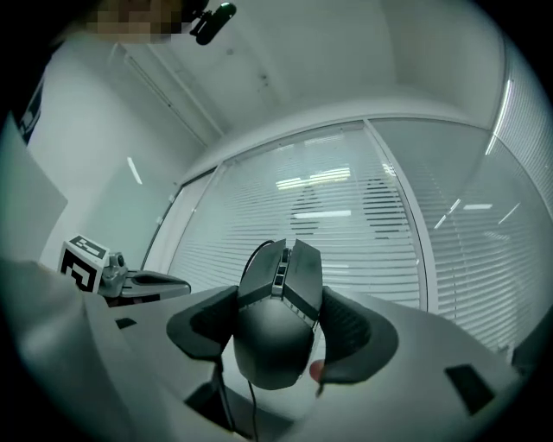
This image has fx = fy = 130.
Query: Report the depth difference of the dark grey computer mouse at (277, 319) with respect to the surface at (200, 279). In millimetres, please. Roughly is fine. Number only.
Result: -556
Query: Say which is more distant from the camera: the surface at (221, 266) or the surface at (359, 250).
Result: surface at (221, 266)
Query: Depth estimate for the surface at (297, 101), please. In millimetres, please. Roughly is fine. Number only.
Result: 1487
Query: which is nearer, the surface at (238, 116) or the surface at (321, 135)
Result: surface at (321, 135)
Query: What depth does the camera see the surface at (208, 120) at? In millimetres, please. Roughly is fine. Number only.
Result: 1955
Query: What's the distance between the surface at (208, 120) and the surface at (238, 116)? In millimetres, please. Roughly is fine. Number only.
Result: 590
